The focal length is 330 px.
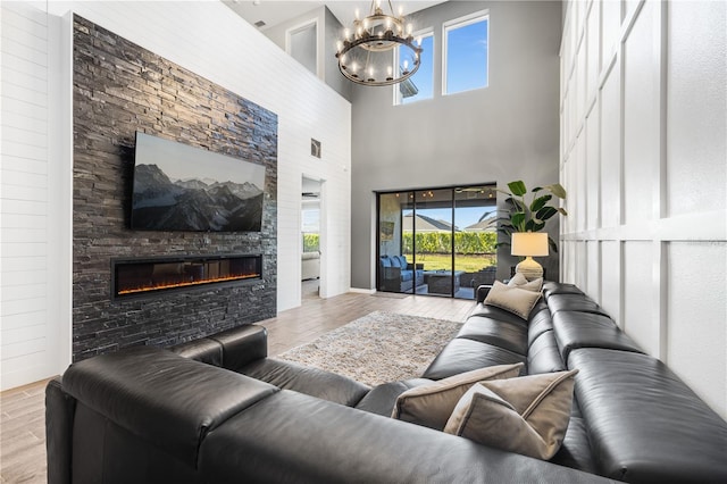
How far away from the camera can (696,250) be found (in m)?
1.15

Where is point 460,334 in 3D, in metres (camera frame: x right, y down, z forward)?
(0.71, 0.68, 2.39)

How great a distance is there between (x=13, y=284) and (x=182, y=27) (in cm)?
321

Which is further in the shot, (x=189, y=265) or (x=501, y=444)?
(x=189, y=265)

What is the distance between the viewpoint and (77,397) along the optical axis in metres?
1.16

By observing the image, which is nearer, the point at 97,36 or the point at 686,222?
the point at 686,222

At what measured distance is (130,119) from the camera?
10.7 feet

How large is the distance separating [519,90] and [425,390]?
6350 mm

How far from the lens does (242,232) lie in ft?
14.8

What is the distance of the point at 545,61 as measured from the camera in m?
5.65

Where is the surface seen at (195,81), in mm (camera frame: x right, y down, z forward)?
(-2028, -1945, 3938)

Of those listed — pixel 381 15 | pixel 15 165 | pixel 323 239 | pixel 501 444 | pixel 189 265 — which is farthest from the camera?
pixel 323 239

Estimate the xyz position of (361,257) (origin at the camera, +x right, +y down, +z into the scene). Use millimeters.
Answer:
(-38, 346, 7336)

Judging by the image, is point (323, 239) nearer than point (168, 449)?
No

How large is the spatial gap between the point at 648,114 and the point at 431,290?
5.59 meters

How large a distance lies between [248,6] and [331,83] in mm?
2046

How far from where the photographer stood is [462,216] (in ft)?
21.6

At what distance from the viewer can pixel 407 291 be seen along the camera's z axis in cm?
708

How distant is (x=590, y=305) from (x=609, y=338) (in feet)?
3.08

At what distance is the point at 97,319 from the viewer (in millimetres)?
2963

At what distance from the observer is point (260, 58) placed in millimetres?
4973

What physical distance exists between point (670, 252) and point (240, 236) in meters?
4.34

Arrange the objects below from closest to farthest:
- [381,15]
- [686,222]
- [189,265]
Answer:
1. [686,222]
2. [381,15]
3. [189,265]
